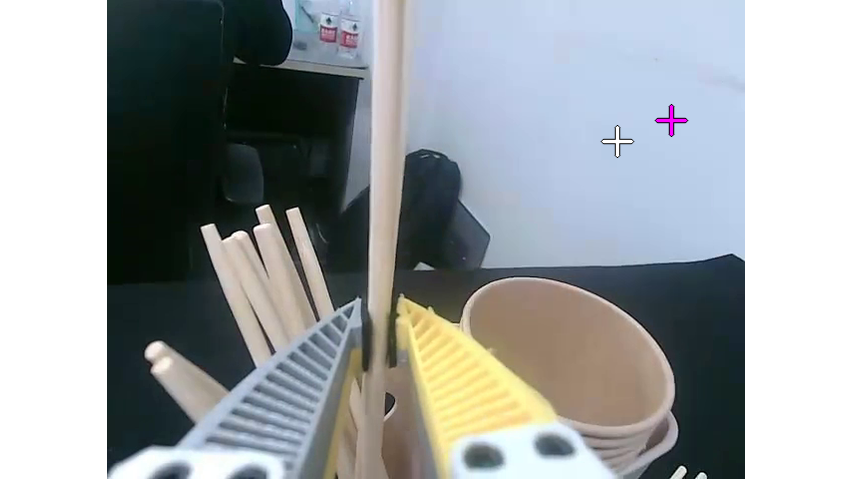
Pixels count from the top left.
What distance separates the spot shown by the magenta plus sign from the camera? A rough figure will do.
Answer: 657 millimeters
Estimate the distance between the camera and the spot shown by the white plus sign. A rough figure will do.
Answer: 745 millimeters
